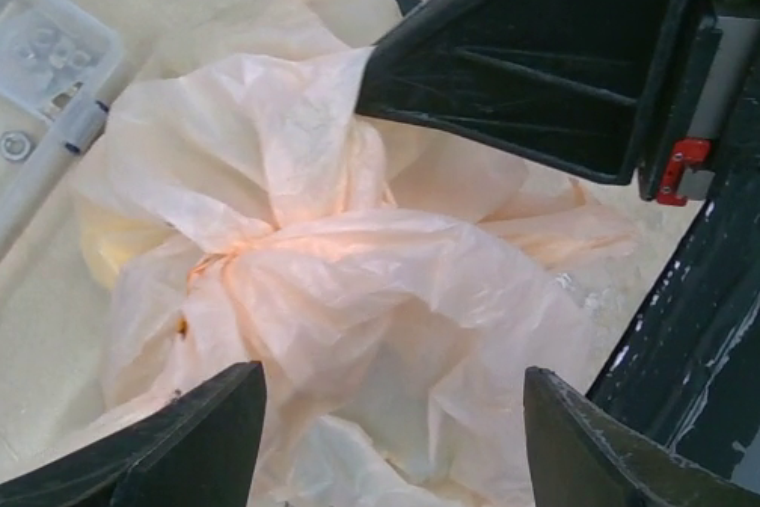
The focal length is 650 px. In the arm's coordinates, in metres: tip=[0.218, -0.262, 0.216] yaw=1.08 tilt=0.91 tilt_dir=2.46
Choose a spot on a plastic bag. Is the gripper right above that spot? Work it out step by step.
Plastic bag: at (324, 243)
Where the gripper would land: (372, 368)
Gap right in the picture ~ -0.013 m
Gap up in the picture ~ 0.033 m
Picture right, in the arm's axes = (cos(yaw), sin(yaw)) = (cos(1.08), sin(1.08)) = (0.471, 0.882)
Picture up, in the arm's axes = (-sin(yaw), cos(yaw)) = (-0.882, 0.471)
Move = gap right * picture right + gap up * picture up = -0.013 * (0.471, 0.882) + 0.033 * (-0.882, 0.471) = (-0.035, 0.004) m
Goal = tip + move = (0.218, -0.262) + (-0.035, 0.004) = (0.183, -0.258) m
Distance to move = sqrt((-0.035)**2 + 0.004**2) = 0.035 m
Lined up (within 0.02 m)? 0.035 >= 0.02, so no
